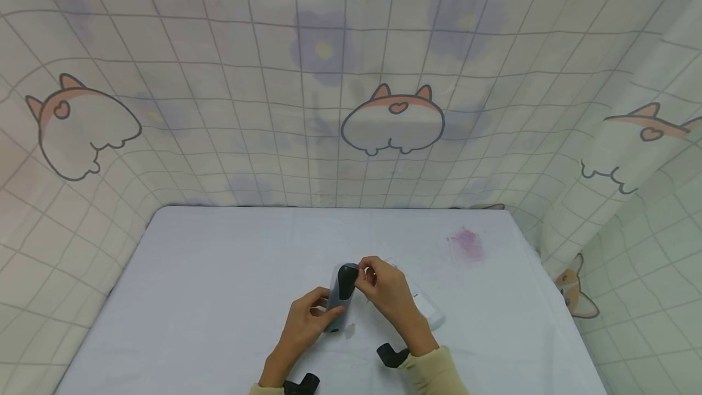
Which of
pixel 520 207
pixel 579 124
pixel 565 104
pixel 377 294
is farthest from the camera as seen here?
pixel 520 207

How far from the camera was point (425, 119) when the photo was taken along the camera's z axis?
54.4 centimetres

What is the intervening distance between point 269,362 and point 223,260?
1.006 ft

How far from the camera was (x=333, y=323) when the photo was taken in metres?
0.51

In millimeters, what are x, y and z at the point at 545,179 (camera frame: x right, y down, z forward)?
(531, -56, 747)

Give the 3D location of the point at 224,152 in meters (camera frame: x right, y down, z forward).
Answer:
(-0.291, -0.115, 0.624)

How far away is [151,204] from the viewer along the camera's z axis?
28.72 inches

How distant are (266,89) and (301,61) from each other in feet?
0.30

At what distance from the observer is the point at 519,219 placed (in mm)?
826

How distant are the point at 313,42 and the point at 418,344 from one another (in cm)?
55.5

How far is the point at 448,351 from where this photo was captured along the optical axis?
17.37 inches

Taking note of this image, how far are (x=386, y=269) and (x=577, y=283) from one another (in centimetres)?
60.7

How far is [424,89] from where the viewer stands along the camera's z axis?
19.52 inches

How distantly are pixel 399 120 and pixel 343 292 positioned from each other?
0.39 metres

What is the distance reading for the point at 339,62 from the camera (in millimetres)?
450

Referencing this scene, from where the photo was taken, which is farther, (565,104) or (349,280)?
(565,104)

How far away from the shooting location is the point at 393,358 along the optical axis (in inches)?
17.92

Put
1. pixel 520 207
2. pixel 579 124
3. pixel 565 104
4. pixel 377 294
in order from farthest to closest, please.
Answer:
pixel 520 207, pixel 579 124, pixel 565 104, pixel 377 294

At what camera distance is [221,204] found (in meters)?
0.78

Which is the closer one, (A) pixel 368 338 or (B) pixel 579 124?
(A) pixel 368 338

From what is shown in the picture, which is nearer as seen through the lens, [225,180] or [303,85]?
[303,85]

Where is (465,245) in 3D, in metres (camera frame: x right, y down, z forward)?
(0.302, 0.140, 0.729)

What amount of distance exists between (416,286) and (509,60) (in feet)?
1.75
